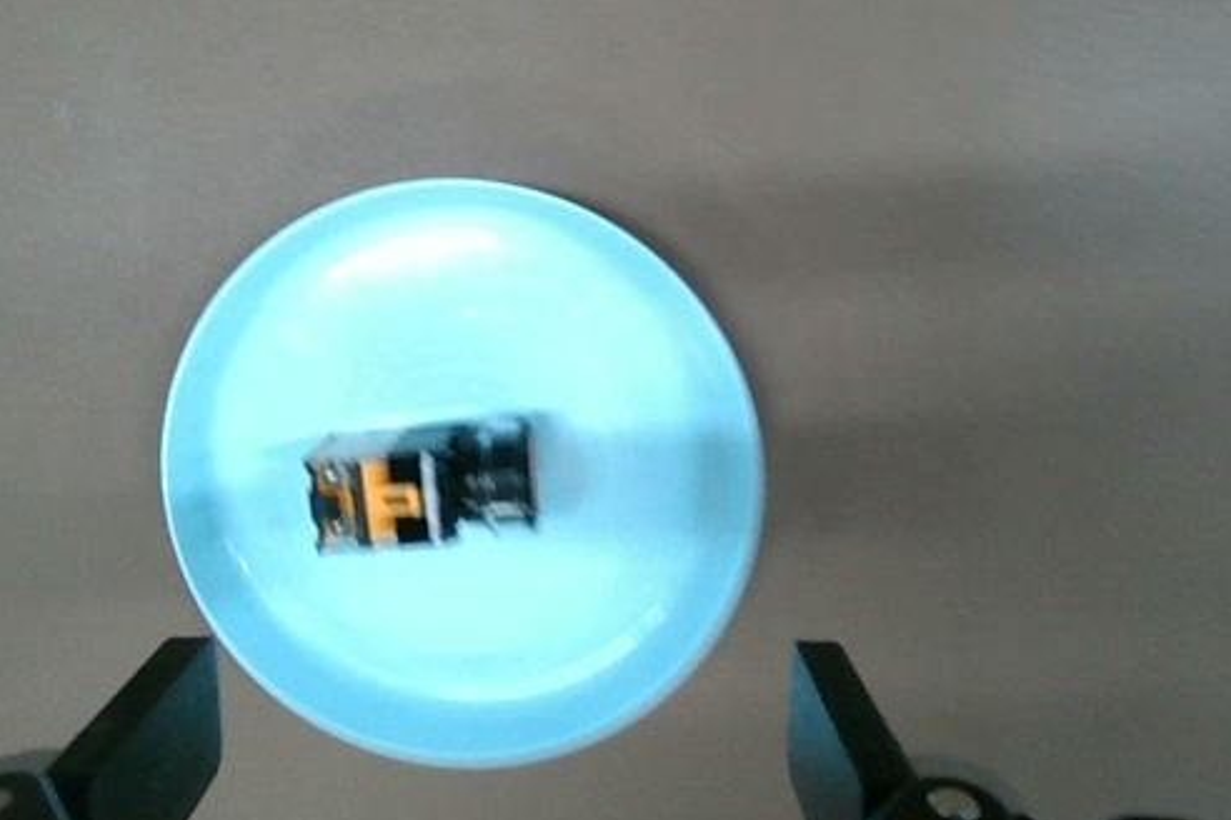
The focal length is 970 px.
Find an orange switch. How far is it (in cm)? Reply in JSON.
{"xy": [424, 488], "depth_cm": 28.1}
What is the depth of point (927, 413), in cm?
30.7
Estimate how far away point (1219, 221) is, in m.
0.294
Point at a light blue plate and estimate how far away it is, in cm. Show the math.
Location: (484, 281)
Edges: (161, 473), (764, 473)
Size in the image = 764 − 161 = 603 px
Actual size ≈ 18.7 cm
Distance from the camera = focal length × actual size ÷ size in the image = 970 × 18.7 ÷ 603 = 30.1 cm
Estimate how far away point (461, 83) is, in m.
0.301
